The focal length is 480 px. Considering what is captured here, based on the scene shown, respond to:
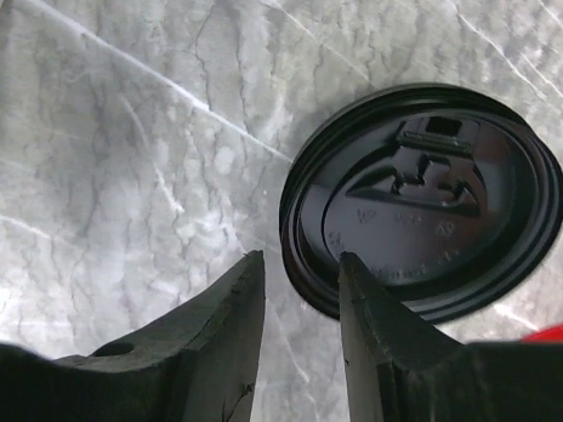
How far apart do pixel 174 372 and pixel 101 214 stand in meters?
0.127

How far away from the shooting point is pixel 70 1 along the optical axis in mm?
144

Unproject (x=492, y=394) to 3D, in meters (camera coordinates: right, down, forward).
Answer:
(0.014, 0.012, 0.031)

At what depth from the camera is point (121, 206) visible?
0.178m

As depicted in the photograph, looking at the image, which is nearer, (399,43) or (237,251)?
(399,43)

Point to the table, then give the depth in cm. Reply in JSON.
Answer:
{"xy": [102, 136], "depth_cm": 16.5}

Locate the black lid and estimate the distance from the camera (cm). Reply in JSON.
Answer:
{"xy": [430, 203], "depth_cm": 16.1}

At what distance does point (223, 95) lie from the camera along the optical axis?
16.0cm

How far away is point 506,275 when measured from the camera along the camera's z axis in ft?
0.555

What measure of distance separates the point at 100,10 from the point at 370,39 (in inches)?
3.28

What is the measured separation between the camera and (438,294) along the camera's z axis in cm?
17.8

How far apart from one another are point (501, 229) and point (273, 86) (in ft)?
0.311

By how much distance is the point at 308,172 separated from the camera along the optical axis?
155mm

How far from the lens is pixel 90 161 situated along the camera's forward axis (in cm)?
16.9

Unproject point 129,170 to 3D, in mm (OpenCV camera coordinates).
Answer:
(-53, -14, 171)

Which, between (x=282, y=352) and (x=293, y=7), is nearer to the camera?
(x=293, y=7)

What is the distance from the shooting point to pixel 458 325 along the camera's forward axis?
21.5 centimetres

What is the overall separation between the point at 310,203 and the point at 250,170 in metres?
0.027

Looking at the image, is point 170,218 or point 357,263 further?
point 170,218
